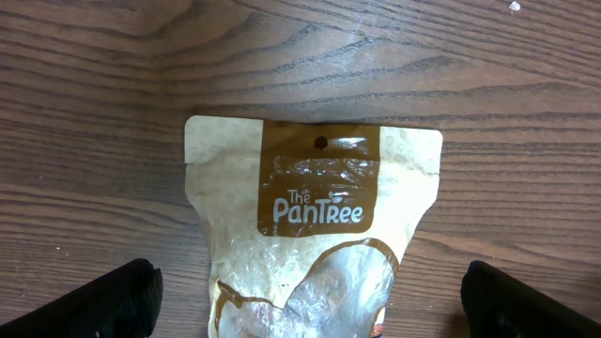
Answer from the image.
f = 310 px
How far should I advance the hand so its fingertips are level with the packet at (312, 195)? 7.8 cm
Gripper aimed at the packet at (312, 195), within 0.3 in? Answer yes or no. no
